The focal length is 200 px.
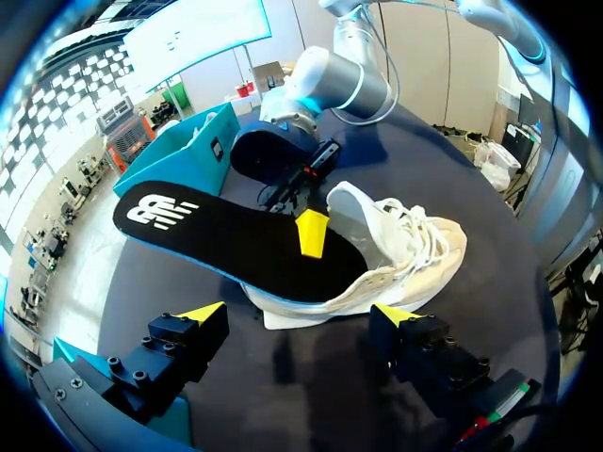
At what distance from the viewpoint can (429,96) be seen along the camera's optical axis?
1538 millimetres

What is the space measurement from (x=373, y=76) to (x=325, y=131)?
0.28 m

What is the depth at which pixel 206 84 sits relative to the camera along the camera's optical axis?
1.74 meters

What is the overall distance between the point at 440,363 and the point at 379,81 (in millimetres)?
400

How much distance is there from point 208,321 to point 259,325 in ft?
0.58

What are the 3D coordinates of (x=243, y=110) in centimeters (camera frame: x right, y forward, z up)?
(-60.7, 182.5, 130.7)

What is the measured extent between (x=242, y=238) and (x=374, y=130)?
52.9 centimetres

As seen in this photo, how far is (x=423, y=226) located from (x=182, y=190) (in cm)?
22.3

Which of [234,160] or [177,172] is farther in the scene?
[177,172]

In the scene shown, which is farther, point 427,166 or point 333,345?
point 427,166

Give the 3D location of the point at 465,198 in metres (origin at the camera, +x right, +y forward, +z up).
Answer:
(0.331, 0.290, 0.065)

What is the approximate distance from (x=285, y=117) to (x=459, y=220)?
334 mm

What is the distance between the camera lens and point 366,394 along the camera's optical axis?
157mm

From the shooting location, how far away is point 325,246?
187 mm

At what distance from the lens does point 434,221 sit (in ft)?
0.64

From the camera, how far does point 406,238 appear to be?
164 millimetres

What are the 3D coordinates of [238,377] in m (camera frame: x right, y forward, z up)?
(-0.076, 0.193, -0.184)

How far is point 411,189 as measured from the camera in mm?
330

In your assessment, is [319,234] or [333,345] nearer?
[319,234]

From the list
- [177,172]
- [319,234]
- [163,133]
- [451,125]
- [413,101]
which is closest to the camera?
[319,234]

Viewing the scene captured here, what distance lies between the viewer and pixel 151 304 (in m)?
0.28

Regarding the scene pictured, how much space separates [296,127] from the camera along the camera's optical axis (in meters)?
0.25

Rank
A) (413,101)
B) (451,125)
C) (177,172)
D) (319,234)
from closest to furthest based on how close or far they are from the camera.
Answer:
(319,234)
(177,172)
(413,101)
(451,125)
